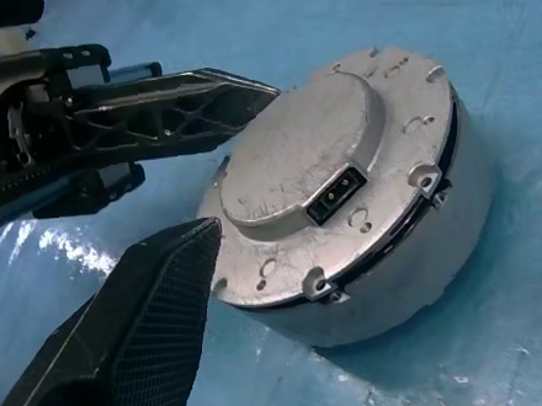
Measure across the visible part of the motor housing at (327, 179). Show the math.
Physical span ≈ 8.1 cm
Edge pixels: (281, 95), (405, 320)
Span in pixels = √((405 − 281)² + (320 − 95)²) = 257 px
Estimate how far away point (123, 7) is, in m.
0.589
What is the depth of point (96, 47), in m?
0.184
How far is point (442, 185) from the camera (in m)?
0.121
